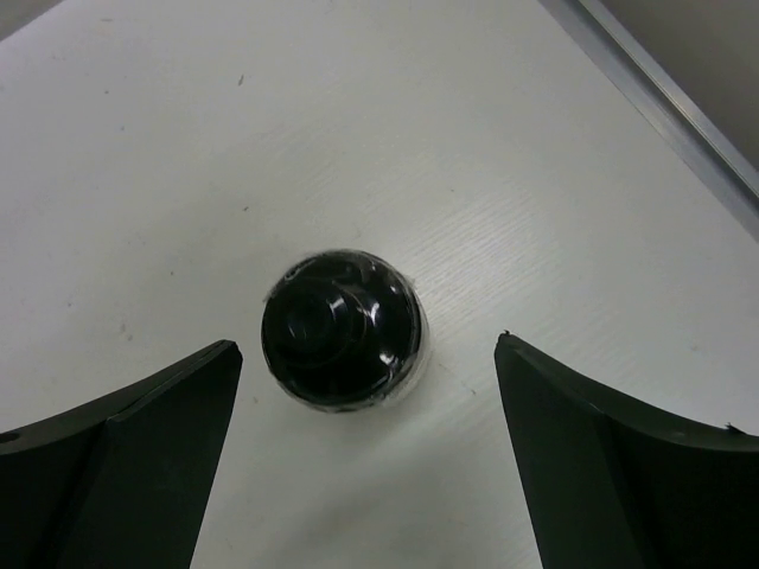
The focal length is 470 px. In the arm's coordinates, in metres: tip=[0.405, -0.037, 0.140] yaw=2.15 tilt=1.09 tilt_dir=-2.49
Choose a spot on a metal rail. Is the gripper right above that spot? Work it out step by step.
Metal rail: pixel (664, 95)
Where the gripper would land: (366, 349)
Offset right in the picture ≈ 0.167 m
Offset up in the picture ≈ 0.164 m
Picture right, in the arm's axes = (cos(yaw), sin(yaw)) = (cos(2.15), sin(2.15)) = (-0.547, 0.837)
Picture up, in the arm's axes = (-sin(yaw), cos(yaw)) = (-0.837, -0.547)
Move = offset right × picture right + offset up × picture up = 0.167 × (-0.547, 0.837) + 0.164 × (-0.837, -0.547) = (-0.229, 0.050) m
Goal = tip + move = (0.405, -0.037) + (-0.229, 0.050) = (0.176, 0.013) m
Length of the move = √((-0.229)² + 0.050²) = 0.234 m
Lined up (within 0.02 m)? 0.234 ≥ 0.02, so no
